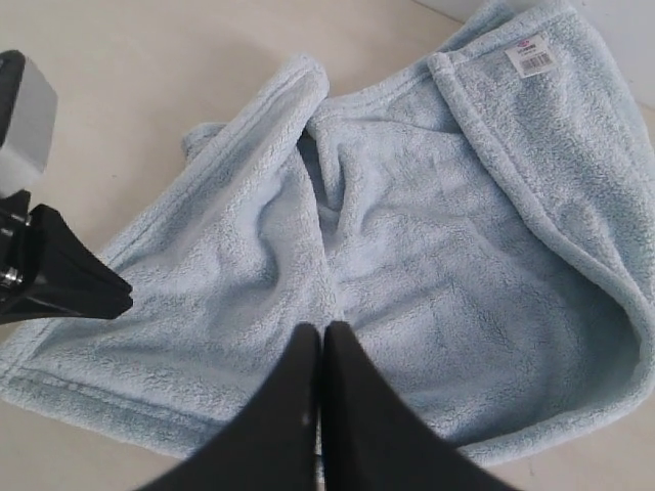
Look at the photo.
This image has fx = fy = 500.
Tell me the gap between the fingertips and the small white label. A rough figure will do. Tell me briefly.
15 inches in a straight line.
